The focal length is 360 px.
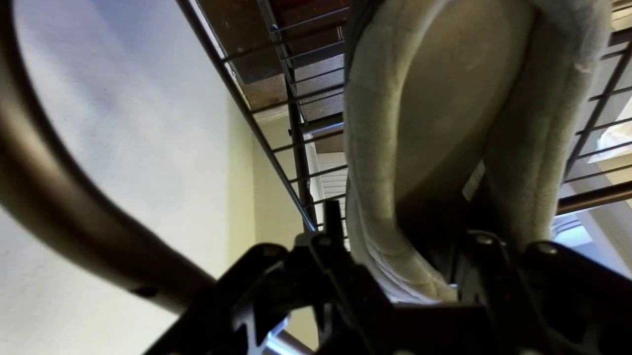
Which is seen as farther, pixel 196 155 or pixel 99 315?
pixel 196 155

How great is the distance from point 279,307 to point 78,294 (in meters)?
0.459

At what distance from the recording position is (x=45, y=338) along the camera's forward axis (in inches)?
15.77

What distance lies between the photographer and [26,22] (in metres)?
0.488

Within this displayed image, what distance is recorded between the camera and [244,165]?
4.085 feet

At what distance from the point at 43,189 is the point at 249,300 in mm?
55

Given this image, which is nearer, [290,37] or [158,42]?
[290,37]

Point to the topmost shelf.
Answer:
[597, 196]

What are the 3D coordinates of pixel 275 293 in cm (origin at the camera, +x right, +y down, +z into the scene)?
(-1.3, 3.6, 11.4)

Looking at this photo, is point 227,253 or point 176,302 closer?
point 176,302

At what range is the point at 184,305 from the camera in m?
0.096

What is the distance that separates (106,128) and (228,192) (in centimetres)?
48.7

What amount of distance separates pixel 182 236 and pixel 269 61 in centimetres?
42.4

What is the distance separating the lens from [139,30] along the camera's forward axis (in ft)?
2.517

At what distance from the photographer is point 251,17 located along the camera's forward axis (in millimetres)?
465

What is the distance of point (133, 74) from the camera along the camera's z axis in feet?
2.322

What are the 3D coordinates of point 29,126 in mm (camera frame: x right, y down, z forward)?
(-49, -9, 62)

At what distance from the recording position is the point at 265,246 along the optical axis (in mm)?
119
